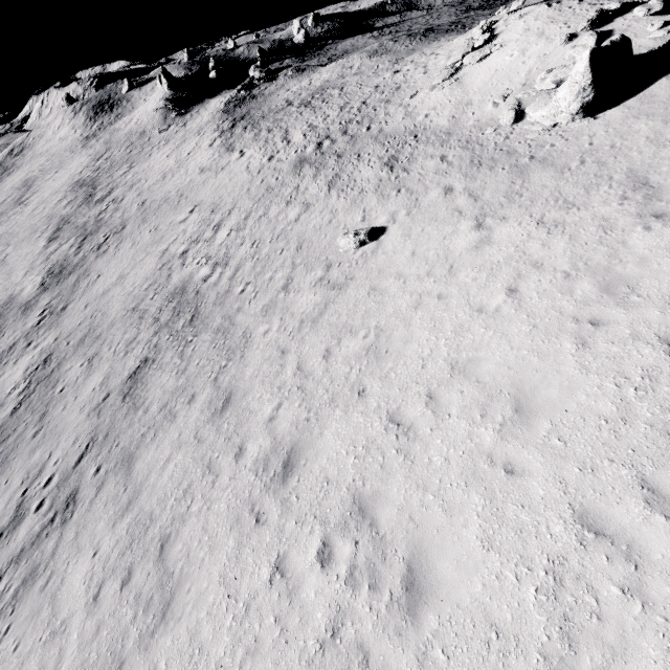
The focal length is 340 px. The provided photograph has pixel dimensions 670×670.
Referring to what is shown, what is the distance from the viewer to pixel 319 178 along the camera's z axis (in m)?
21.5

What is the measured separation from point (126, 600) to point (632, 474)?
38.2 feet

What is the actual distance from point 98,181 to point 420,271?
4546 cm

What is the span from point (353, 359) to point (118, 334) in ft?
49.8

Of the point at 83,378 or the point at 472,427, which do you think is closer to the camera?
the point at 472,427

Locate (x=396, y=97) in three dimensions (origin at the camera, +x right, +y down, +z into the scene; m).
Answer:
(4.47, -17.31, 24.45)

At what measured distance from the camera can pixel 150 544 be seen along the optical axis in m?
9.42

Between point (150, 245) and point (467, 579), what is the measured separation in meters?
27.2

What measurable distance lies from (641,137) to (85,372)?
25.8 meters

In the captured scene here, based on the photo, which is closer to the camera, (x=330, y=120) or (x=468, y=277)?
(x=468, y=277)

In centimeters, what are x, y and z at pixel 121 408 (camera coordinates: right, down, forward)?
(-929, 322, 1460)

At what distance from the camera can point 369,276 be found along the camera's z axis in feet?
44.3

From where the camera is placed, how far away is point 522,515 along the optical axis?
235 inches

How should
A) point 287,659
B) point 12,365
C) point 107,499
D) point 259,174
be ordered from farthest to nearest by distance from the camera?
point 259,174 → point 12,365 → point 107,499 → point 287,659

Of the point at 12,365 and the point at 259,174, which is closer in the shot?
the point at 12,365

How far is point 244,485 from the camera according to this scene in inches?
368

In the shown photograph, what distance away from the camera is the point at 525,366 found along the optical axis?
26.0 ft

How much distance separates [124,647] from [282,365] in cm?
810

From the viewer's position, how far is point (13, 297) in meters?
26.5

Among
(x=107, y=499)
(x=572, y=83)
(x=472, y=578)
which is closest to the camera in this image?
(x=472, y=578)

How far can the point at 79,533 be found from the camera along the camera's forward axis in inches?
426

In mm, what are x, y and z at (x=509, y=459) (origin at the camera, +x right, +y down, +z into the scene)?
(3496, 2488, 6719)

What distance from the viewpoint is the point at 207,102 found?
48.6 meters
